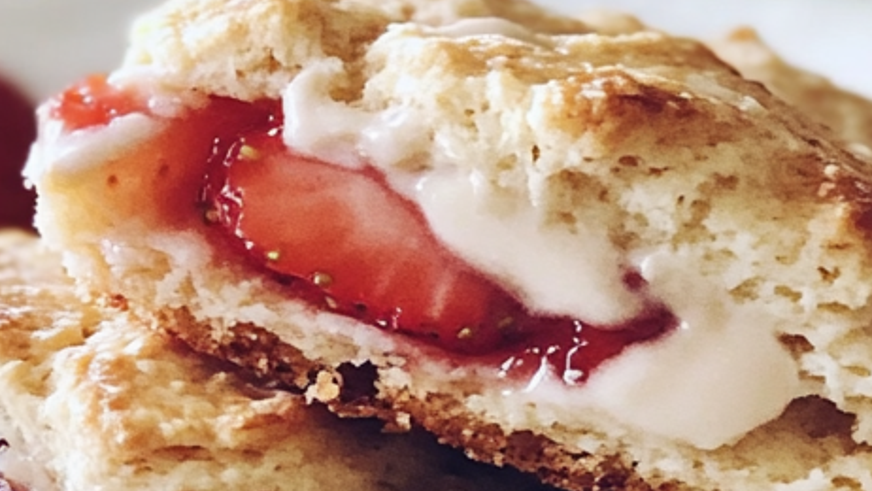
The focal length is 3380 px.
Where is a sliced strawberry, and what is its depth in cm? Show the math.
Position in the image: (335, 235)
Edge pixels: (57, 101), (603, 361)
Apparent size = sqrt((603 - 57)**2 + (361 - 101)**2) = 605 px
Actual size ~ 5.1 cm
Depth = focal length * actual size / apparent size = 3380 * 5.1 / 605 = 28.5 cm
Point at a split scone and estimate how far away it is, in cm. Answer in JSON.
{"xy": [610, 276], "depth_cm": 27.9}
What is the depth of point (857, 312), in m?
0.273
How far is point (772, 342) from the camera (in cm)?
27.6
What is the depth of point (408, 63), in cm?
28.1
